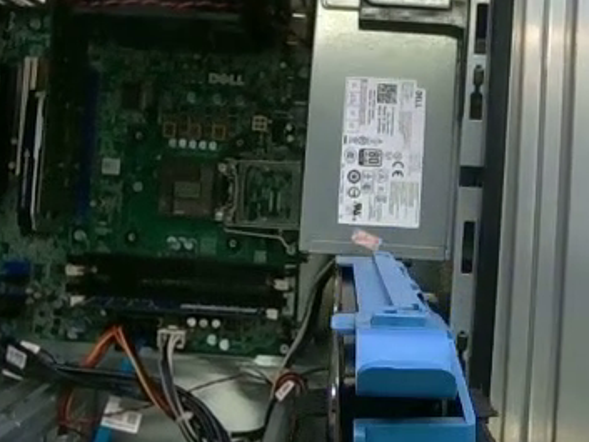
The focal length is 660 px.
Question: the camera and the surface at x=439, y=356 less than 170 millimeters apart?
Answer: yes

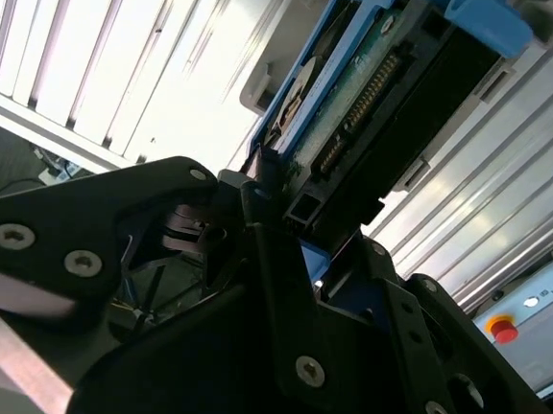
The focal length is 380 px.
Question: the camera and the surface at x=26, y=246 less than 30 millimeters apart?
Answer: no

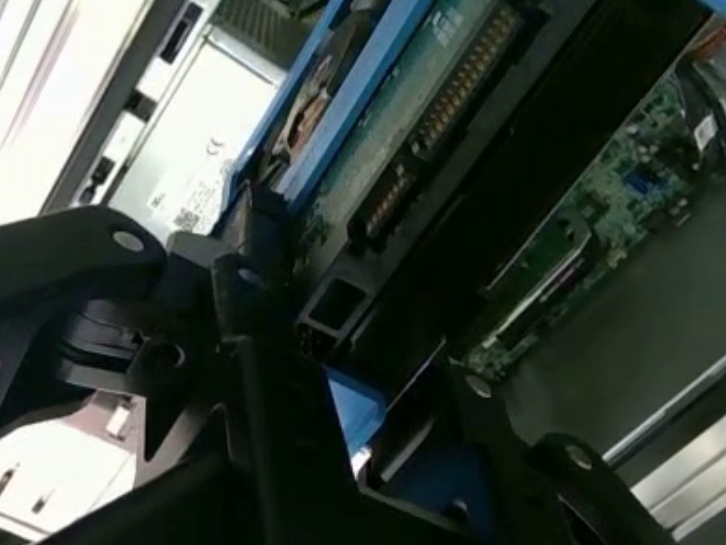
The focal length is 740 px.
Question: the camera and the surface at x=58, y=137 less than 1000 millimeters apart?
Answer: yes

